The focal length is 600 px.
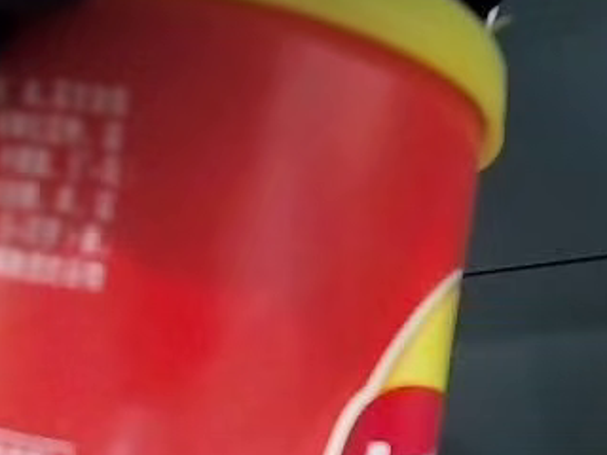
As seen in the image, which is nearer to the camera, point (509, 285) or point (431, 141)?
point (431, 141)

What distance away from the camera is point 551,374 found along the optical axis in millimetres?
352

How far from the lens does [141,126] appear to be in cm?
5.3

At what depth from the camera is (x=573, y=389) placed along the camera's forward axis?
349mm

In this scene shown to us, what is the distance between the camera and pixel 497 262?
361 mm

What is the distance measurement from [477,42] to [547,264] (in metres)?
0.31

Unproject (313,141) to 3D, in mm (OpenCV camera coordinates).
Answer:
(1, -8, 57)

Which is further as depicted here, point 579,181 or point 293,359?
point 579,181

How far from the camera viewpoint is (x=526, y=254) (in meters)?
0.35

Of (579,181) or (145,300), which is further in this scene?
(579,181)

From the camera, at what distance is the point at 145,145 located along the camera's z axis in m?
0.05

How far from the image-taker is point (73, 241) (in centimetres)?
5.3

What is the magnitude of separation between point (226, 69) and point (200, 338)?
0.95 inches

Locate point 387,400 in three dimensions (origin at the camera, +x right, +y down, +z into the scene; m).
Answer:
(0.009, 0.018, 0.061)

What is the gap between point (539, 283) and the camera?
1.155 feet

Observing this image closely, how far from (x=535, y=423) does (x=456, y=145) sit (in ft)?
1.11

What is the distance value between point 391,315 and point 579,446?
345 mm

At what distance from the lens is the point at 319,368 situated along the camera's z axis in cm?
5.7

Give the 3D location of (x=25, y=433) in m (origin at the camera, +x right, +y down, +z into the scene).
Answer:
(-0.025, 0.019, 0.051)

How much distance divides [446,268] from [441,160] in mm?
12
